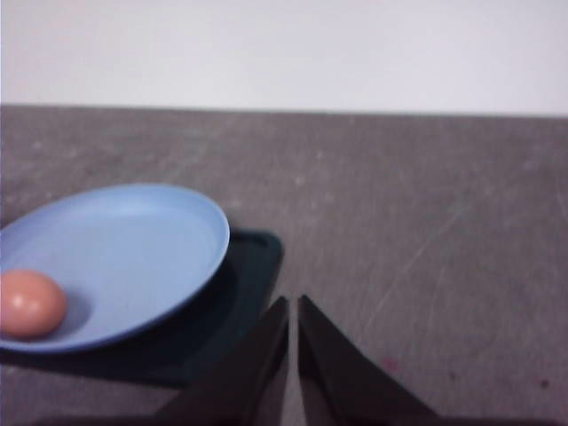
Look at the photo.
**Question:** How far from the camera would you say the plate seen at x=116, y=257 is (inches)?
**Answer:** 13.6

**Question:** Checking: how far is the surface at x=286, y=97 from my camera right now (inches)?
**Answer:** 27.6

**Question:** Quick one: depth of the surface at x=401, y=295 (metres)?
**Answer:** 0.308

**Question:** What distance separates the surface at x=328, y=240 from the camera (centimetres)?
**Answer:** 37.1

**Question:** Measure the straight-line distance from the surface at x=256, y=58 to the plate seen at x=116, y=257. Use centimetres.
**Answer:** 45.3

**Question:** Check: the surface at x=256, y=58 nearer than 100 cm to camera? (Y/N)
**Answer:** Y

